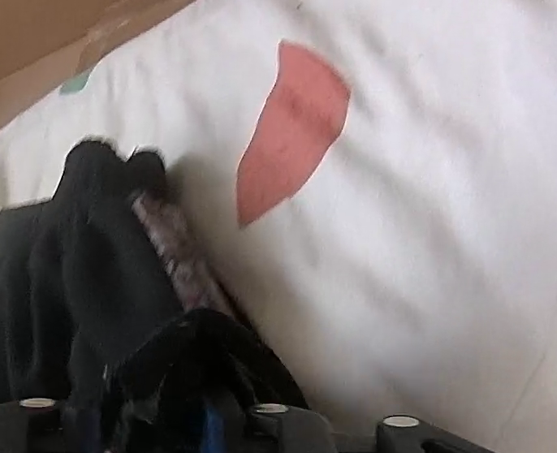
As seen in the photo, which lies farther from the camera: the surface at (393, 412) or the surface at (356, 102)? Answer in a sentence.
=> For the surface at (393, 412) versus the surface at (356, 102), the deeper object is the surface at (356, 102).
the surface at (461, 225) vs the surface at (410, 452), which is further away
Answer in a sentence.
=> Given the surface at (461, 225) and the surface at (410, 452), the farther one from the lens is the surface at (461, 225).
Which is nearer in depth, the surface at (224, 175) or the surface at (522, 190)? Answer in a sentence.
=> Of the surface at (224, 175) and the surface at (522, 190), nearest the camera position is the surface at (522, 190).
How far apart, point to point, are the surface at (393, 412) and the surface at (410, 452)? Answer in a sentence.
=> A straight line from the surface at (393, 412) to the surface at (410, 452) would be 10.2cm long.
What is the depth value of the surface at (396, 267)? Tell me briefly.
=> The camera depth at the surface at (396, 267) is 19.4cm.
